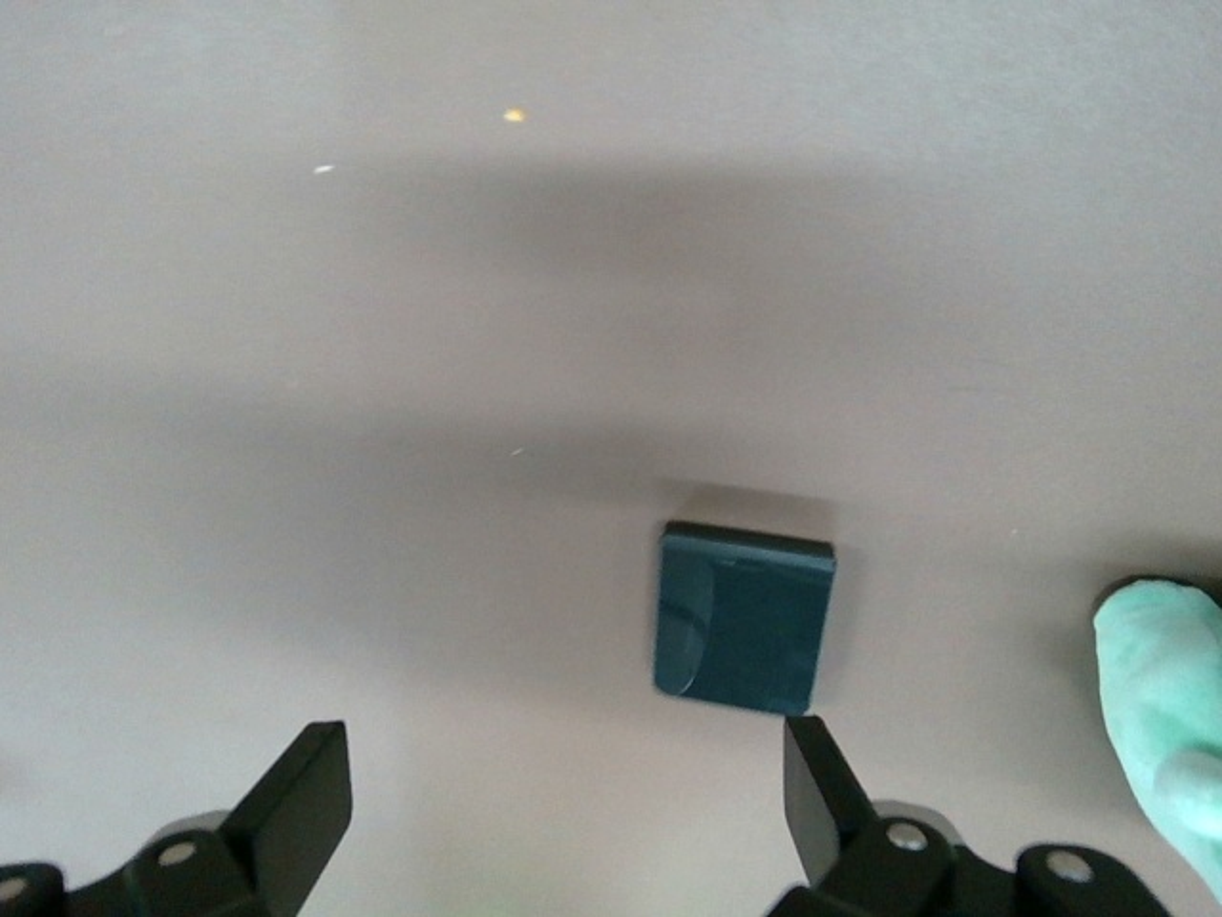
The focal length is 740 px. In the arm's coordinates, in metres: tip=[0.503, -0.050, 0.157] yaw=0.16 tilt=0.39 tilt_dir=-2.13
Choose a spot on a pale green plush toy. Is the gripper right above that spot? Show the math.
Pale green plush toy: at (1156, 625)
Going straight down, the gripper lands at: (683, 459)
Offset right in the picture ~ 0.173 m
Offset up in the picture ~ -0.037 m
Picture right, in the arm's axes = (cos(yaw), sin(yaw)) = (cos(0.16), sin(0.16)) = (0.987, 0.159)
Picture up, in the arm's axes = (-sin(yaw), cos(yaw)) = (-0.159, 0.987)
Move = offset right * picture right + offset up * picture up = 0.173 * (0.987, 0.159) + (-0.037) * (-0.159, 0.987) = (0.177, -0.009) m
Target = tip + move = (0.503, -0.050) + (0.177, -0.009) = (0.680, -0.059) m
Length of the move = sqrt(0.177**2 + (-0.009)**2) = 0.177 m
Lined up (within 0.02 m)? 0.177 >= 0.02, so no
